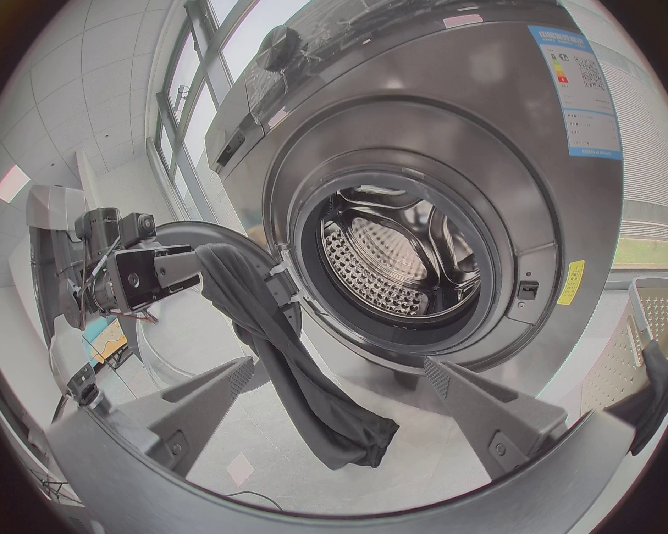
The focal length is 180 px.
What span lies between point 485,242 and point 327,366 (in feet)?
2.075

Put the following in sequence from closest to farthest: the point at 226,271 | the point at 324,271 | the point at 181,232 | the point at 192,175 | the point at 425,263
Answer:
the point at 226,271 → the point at 181,232 → the point at 324,271 → the point at 425,263 → the point at 192,175

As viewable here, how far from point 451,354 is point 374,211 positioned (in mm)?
417

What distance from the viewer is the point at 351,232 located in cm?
60.1

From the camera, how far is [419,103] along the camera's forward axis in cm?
11.2

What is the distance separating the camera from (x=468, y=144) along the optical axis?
4.44 inches

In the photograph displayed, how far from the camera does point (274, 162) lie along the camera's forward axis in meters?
0.237

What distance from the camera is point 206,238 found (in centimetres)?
29.0

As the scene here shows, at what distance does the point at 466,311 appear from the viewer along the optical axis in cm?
25.4

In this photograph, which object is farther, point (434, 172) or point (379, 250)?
point (379, 250)

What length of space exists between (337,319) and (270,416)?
21.39 inches

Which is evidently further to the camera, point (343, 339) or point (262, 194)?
point (343, 339)

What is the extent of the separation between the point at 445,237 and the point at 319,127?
1.337 ft

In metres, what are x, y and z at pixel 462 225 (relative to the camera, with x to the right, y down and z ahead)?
(0.124, -0.040, 0.154)

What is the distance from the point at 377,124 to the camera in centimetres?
14.5

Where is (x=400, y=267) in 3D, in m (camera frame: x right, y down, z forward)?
(0.209, 0.002, 0.560)

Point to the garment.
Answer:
(291, 355)

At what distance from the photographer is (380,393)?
0.507 m
